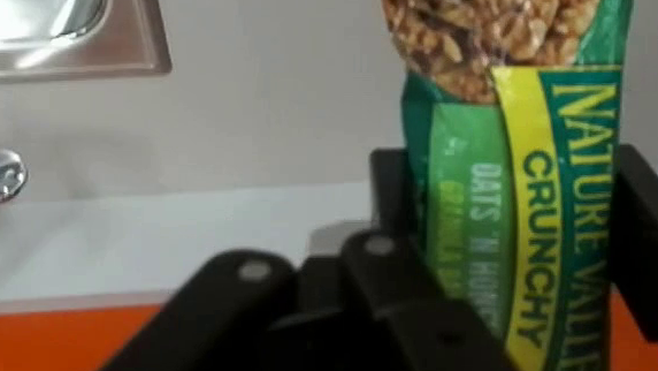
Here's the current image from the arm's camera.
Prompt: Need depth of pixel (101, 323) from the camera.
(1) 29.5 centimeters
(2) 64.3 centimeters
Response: 2

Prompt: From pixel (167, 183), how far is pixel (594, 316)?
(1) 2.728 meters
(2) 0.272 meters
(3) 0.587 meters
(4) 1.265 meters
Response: 3

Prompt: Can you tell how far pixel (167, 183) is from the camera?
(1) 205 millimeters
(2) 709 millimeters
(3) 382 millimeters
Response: 2

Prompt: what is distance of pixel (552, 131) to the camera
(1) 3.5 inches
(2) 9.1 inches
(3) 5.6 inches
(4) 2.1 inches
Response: 3

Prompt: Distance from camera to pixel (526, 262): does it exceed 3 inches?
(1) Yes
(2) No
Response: 1

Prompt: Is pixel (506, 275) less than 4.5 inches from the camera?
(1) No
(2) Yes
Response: 1

